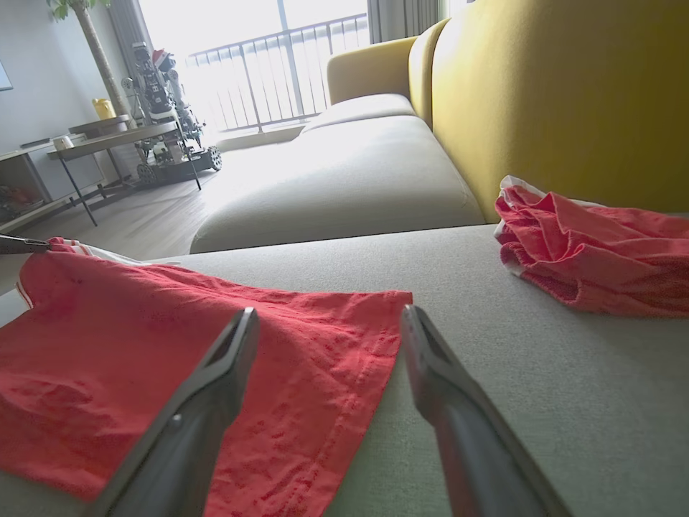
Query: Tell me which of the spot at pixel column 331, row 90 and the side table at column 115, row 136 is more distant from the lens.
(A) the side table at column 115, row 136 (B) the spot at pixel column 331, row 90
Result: B
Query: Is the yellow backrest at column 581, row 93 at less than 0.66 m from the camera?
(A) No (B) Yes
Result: B
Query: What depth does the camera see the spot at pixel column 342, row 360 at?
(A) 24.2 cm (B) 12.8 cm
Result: A
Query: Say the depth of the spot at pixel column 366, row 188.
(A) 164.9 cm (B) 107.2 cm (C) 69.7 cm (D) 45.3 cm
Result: C
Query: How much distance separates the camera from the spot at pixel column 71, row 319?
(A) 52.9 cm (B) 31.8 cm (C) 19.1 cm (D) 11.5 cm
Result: B
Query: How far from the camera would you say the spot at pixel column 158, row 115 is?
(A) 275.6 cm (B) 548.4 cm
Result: A
